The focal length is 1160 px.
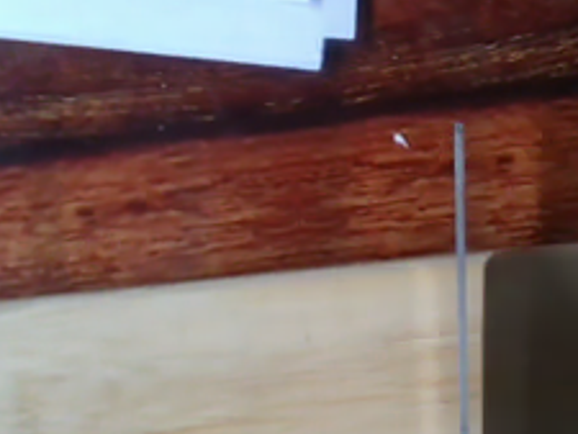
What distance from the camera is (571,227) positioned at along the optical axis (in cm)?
31.6

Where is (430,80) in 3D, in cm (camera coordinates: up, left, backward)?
(3.8, -3.9, -32.3)

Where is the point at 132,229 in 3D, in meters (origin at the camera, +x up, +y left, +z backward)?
(-0.004, 0.043, -0.339)

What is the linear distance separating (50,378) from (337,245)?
0.277ft

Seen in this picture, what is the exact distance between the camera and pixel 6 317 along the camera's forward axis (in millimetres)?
329

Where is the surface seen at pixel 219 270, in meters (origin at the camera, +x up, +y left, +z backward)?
(-0.015, 0.019, -0.334)

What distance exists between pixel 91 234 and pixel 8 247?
0.93 inches

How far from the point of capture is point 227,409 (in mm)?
317

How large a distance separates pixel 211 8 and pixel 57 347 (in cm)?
10.1

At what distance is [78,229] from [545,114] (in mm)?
135

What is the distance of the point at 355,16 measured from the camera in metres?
0.324

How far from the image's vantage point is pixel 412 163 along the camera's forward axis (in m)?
0.324

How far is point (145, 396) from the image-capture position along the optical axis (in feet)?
1.053

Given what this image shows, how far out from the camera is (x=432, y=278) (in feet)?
1.009

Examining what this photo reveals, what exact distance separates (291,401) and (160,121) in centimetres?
8.7

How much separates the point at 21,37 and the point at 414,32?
0.109m

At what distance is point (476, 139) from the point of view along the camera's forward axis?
0.321 meters

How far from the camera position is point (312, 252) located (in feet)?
1.080
